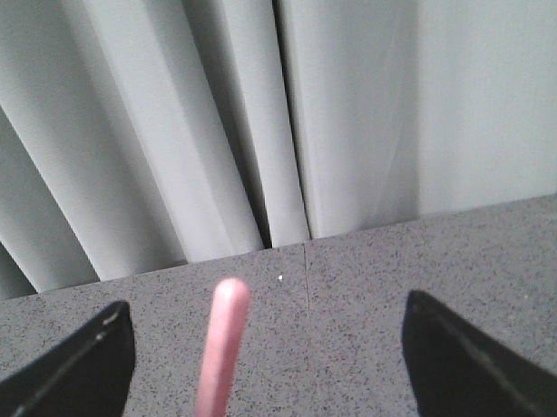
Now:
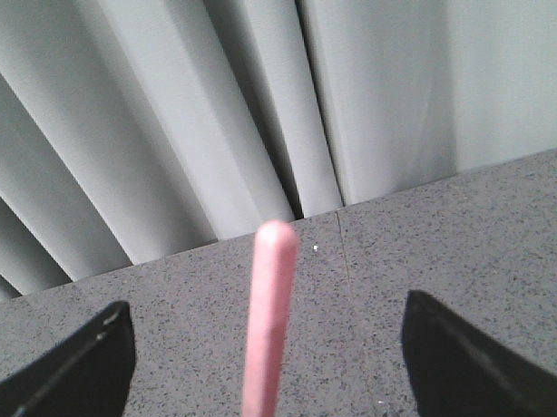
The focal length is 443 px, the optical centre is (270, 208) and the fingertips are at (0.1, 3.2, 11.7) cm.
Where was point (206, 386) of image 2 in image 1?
[162, 408]
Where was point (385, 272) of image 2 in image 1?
[343, 306]
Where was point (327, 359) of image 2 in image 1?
[282, 388]
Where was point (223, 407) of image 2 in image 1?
out of view
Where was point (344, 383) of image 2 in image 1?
[295, 412]
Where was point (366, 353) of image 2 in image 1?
[318, 384]
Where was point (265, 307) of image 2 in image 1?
[217, 349]
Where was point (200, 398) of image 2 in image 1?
out of view
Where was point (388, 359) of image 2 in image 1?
[339, 391]
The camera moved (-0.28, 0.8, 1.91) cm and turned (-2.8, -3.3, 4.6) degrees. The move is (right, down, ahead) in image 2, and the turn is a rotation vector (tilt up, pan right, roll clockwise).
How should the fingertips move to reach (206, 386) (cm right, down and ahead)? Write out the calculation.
In image 1: (162, 408)
Lens distortion: small
With the camera's turn undone = (162, 408) rotated by (2.8, 3.3, -4.6) degrees = (206, 387)
Parallax in y = 387 - 386 = 1 px, too small to triangulate
Estimated depth: about 32.5 cm
Right of the camera = (x - centre x) * depth / focal length = (206 - 270) * 32.5 / 443 = -4.7 cm
Down from the camera = (y - centre y) * depth / focal length = (386 - 208) * 32.5 / 443 = 13.1 cm
From the fingertips = (right, down, depth) - fingertips = (-4.7, 13.1, 32.5) - (0.1, 3.2, 11.7) = (-4.8, 9.9, 20.8) cm
Is that point where the fingertips would close? no
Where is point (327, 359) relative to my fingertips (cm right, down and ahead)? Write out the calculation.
In image 1: (282, 388)
Lens distortion: small
With the camera's turn undone = (282, 388) rotated by (2.8, 3.3, -4.6) degrees = (320, 361)
Parallax in x = 320 - 327 = -7 px, too small to triangulate
Estimated depth: about 31.0 cm
Right of the camera = (x - centre x) * depth / focal length = (327 - 270) * 31.0 / 443 = 4.0 cm
Down from the camera = (y - centre y) * depth / focal length = (359 - 208) * 31.0 / 443 = 10.6 cm
From the fingertips = (right, down, depth) - fingertips = (4.0, 10.6, 31.0) - (0.1, 3.2, 11.7) = (3.9, 7.4, 19.3) cm
Is that point where the fingertips would close? no
